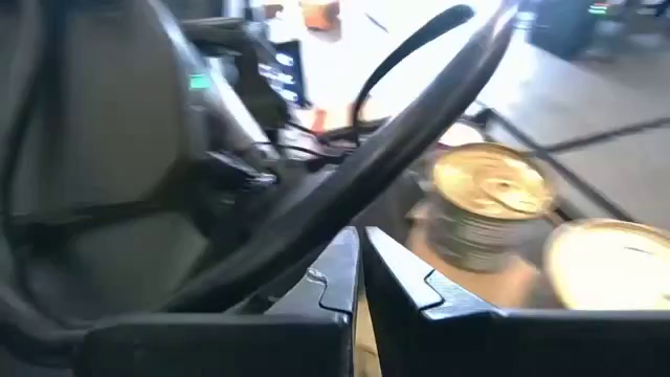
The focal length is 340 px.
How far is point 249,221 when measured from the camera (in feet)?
0.54

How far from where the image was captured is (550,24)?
2.84 m

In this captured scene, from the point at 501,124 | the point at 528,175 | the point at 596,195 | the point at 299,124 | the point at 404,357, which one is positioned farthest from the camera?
the point at 501,124

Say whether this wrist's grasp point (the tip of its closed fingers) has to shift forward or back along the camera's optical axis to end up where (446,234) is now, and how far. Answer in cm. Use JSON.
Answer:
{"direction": "forward", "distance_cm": 15.3}

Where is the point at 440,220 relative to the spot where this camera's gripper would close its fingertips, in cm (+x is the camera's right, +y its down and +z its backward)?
(7.1, 0.7, -15.2)

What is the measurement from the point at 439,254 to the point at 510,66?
300.4 cm

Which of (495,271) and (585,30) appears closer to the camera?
(495,271)

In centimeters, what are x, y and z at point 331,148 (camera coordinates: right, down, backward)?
(-0.5, -6.7, -59.0)

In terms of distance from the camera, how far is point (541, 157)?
190.0 cm

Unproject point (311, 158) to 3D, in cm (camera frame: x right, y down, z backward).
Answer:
(-3.8, -4.8, -57.0)

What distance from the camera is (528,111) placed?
7.388ft

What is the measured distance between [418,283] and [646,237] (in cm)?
19.8

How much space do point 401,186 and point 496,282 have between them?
0.406ft

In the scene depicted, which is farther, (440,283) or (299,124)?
(299,124)

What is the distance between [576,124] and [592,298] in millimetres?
2447

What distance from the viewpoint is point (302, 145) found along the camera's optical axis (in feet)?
1.92

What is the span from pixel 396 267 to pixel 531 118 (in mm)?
2501

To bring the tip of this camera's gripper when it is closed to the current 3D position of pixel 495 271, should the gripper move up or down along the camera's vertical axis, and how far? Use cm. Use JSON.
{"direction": "down", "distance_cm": 4.9}

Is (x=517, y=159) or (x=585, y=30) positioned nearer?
(x=517, y=159)

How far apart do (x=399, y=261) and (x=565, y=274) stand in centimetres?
14.7

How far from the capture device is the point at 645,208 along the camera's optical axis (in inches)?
62.39

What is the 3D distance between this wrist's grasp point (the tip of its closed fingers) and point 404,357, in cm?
4.6

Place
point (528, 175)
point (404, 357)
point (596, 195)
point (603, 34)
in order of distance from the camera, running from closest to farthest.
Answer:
1. point (404, 357)
2. point (528, 175)
3. point (596, 195)
4. point (603, 34)

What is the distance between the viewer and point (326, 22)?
3.54 meters

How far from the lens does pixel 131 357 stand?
0.04m

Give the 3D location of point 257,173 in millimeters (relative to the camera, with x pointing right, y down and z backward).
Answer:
(-38, -7, -167)

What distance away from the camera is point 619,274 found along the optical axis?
6.84 inches
